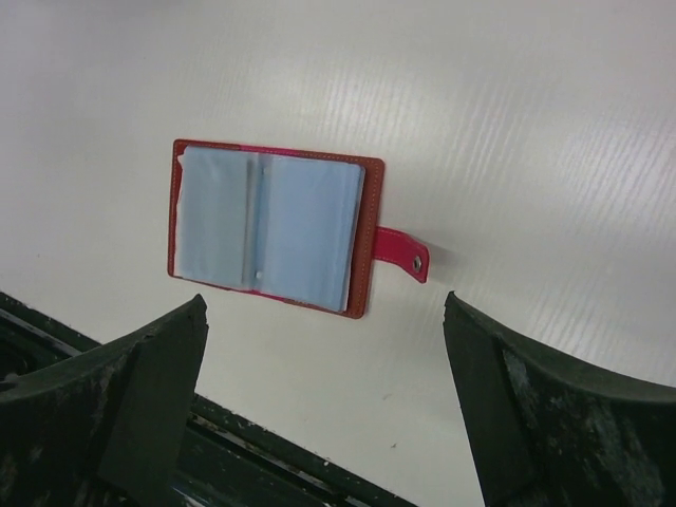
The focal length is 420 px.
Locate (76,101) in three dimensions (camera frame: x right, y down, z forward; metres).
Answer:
(-0.213, -0.124, 0.330)

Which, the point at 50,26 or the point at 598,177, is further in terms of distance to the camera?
the point at 50,26

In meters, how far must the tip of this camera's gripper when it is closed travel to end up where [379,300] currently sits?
0.126

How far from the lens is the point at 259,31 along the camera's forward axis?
0.887ft

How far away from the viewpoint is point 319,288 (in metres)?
0.275

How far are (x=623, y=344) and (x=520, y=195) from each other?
10.1 centimetres

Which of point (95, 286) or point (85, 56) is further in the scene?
point (95, 286)

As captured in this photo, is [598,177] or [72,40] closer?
[598,177]

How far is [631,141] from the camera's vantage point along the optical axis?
0.698 feet

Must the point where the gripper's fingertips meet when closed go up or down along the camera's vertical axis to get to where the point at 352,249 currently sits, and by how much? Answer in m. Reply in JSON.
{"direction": "up", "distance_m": 0.023}

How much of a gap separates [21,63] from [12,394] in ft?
1.278

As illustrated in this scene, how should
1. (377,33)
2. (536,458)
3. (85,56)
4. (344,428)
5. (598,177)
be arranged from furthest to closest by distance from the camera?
1. (85,56)
2. (344,428)
3. (377,33)
4. (598,177)
5. (536,458)

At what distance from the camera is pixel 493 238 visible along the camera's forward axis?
9.53 inches

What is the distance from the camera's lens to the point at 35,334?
0.389 m

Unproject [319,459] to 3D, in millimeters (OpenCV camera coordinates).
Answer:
(-16, 152, 307)

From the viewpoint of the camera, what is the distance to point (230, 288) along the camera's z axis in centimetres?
30.7

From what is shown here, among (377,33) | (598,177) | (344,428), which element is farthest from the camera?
(344,428)

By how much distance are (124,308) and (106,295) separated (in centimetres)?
2.2

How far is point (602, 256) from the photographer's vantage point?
22.5 cm

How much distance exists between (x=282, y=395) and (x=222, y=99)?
217 mm

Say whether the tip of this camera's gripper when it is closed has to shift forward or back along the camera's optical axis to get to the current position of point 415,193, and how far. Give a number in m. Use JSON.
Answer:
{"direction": "forward", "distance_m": 0.104}

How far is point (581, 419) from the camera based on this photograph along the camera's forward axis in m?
0.065

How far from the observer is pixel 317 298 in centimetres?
27.7

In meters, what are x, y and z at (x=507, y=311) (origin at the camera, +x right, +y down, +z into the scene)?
(0.099, 0.033, 0.246)

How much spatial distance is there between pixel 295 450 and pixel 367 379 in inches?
3.46

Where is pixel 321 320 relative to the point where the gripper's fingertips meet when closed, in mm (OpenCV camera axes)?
(-7, 25, 138)

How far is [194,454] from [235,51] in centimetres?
31.8
